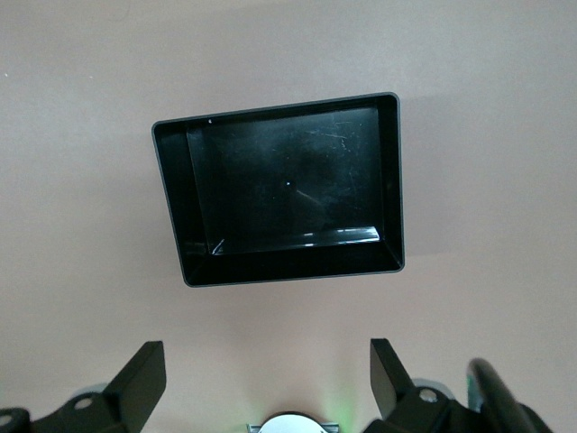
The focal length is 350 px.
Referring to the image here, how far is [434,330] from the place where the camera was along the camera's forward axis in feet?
2.042

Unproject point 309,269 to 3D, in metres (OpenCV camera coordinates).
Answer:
(0.028, 0.077, 0.521)

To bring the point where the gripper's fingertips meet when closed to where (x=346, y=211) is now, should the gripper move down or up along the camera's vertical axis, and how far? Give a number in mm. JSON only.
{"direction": "up", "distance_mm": 70}

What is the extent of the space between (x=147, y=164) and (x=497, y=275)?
0.618 meters

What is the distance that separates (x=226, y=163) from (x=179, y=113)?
108mm

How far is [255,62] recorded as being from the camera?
52.3 cm

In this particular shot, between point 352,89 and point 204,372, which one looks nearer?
point 352,89

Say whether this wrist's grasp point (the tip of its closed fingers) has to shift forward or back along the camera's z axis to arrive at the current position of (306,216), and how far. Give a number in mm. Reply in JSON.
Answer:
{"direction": "forward", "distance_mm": 421}

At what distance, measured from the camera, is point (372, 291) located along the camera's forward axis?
612 mm

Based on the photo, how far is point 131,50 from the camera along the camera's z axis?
533mm

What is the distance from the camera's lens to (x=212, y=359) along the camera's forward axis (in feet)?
2.236

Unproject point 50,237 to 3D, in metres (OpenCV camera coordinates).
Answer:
(-0.445, 0.037, 0.638)

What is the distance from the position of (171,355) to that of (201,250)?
0.258 m

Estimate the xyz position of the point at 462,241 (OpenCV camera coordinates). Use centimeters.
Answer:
(28.2, 3.9, 57.2)

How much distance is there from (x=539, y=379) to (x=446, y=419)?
71.7 cm

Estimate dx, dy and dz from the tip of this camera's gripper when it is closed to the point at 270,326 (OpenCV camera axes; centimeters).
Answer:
(-2.8, 14.2, 48.6)

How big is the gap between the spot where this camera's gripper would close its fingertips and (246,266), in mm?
399

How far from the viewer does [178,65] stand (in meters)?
0.534

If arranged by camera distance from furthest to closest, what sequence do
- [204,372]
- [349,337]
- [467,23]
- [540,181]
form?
[204,372] > [349,337] > [540,181] > [467,23]

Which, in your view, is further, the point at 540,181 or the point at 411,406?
the point at 540,181

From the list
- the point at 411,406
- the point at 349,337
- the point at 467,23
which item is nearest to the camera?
the point at 411,406

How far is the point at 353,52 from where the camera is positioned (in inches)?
19.97

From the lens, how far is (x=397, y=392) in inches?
4.42

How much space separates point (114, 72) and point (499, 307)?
0.747m

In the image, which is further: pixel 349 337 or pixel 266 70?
pixel 349 337

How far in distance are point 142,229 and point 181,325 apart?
0.198 meters

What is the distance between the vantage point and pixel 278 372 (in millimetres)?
676
